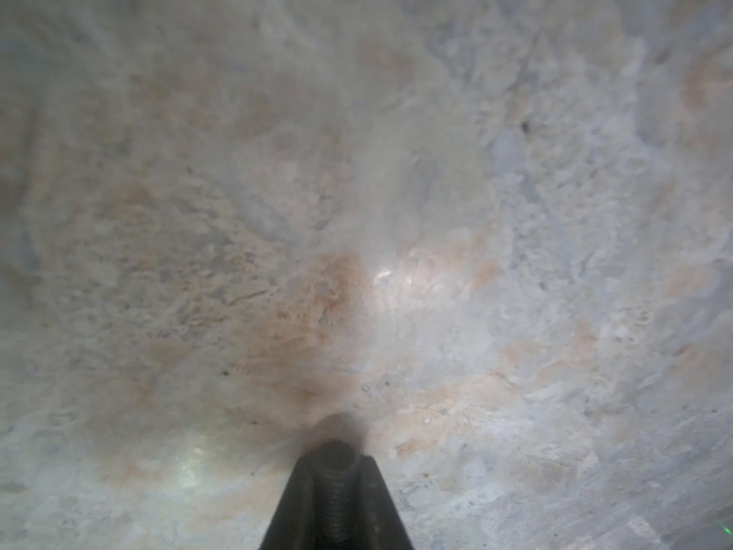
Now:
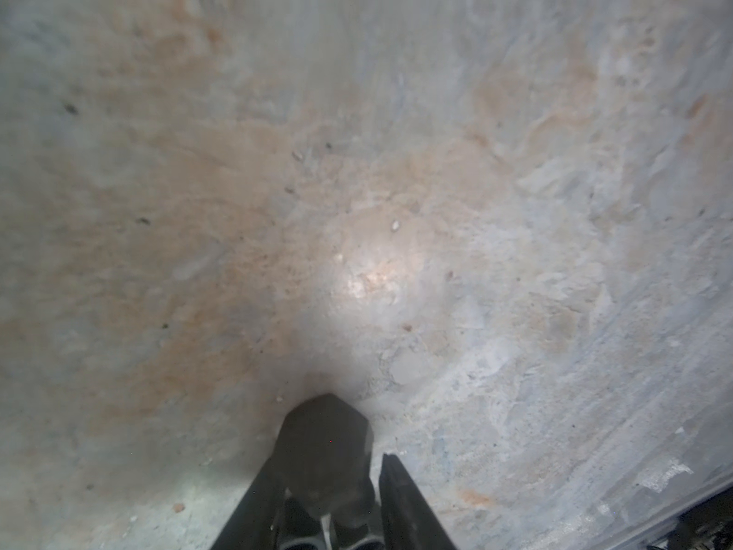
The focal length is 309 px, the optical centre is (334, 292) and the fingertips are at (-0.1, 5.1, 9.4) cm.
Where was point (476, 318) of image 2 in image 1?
[481, 469]
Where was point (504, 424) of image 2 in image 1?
[494, 532]
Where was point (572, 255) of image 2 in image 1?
[566, 434]
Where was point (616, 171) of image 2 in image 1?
[609, 387]
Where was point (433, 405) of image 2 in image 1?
[437, 519]
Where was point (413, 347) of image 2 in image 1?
[428, 486]
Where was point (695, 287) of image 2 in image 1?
[676, 451]
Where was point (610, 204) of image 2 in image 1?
[602, 405]
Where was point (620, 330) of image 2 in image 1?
[605, 477]
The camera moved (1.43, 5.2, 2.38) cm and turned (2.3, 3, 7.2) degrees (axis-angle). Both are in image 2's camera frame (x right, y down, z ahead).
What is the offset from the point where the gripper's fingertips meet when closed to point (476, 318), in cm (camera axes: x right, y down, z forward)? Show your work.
In image 1: (481, 469)
Lens distortion: small, but non-square pixels can throw off triangulation
Estimated depth ≈ 9.1 cm
Right of the camera = (x − centre x) × depth ÷ focal length = (476 − 334) × 9.1 ÷ 309 = 4.2 cm
Down from the camera = (y − centre y) × depth ÷ focal length = (318 − 292) × 9.1 ÷ 309 = 0.8 cm
Offset = (right, down, depth) − fingertips = (4.2, 0.8, 9.1) − (-0.1, 5.1, 9.4) = (4.3, -4.3, -0.3) cm
Between the fingers? no
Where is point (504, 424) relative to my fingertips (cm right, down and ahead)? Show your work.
In image 1: (494, 532)
Lens distortion: small, but non-square pixels can throw off triangulation
Estimated depth ≈ 11.8 cm
Right of the camera ≈ 6.5 cm
Down from the camera ≈ 4.7 cm
Offset = (right, down, depth) − fingertips = (6.5, 4.7, 11.8) − (-0.1, 5.1, 9.4) = (6.6, -0.4, 2.4) cm
Between the fingers? no
